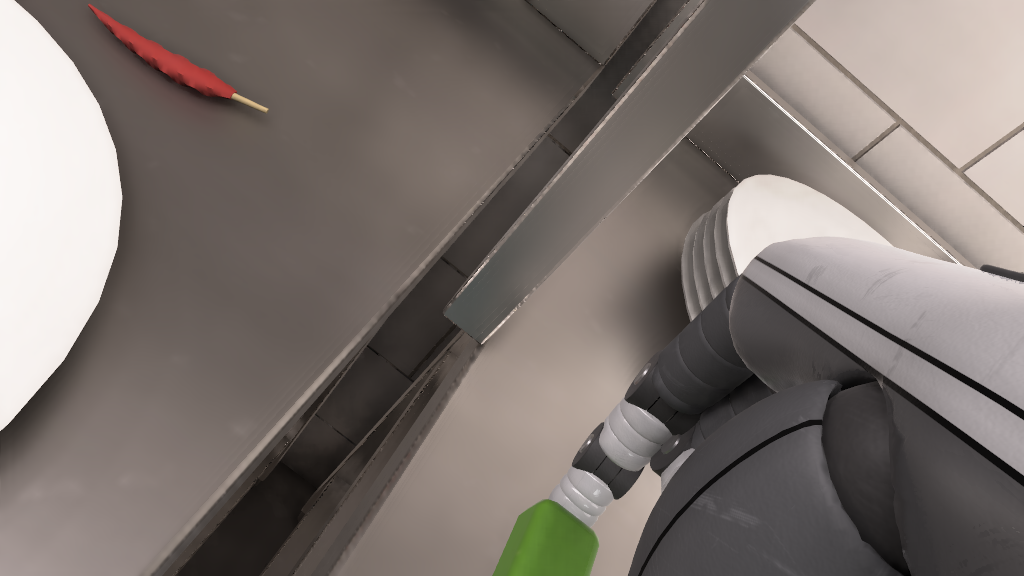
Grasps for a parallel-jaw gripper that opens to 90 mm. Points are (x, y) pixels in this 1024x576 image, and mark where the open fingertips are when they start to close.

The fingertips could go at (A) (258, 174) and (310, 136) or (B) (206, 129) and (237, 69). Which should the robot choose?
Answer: B

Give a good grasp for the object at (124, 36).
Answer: [[152, 90], [197, 58]]

